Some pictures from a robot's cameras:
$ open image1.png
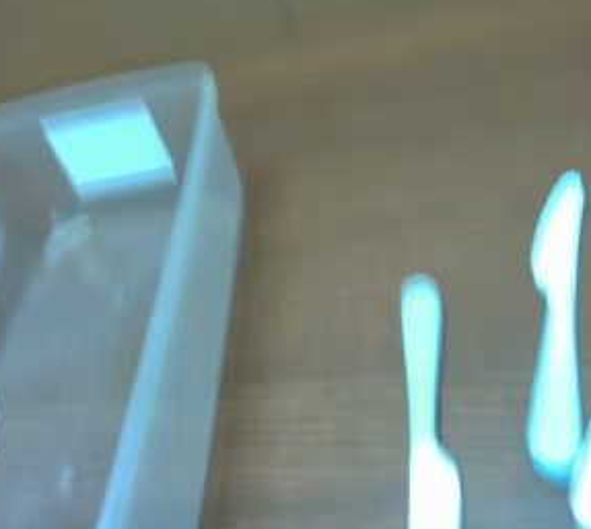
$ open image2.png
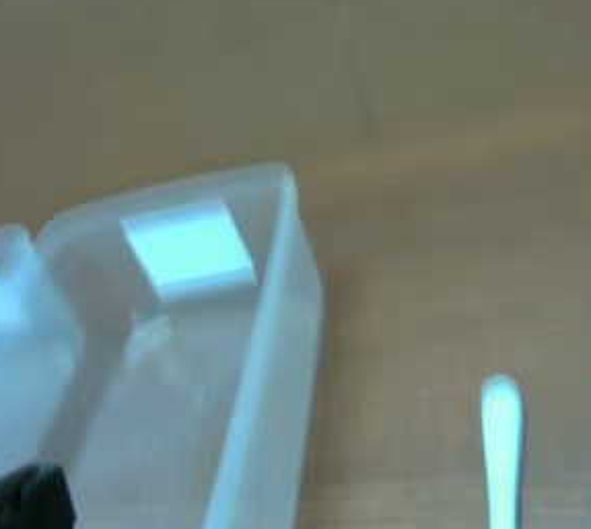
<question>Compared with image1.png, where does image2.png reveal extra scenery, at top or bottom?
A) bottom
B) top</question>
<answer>B</answer>
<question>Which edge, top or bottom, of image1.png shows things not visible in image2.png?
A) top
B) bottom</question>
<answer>B</answer>
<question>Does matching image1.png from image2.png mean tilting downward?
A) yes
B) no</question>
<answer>A</answer>
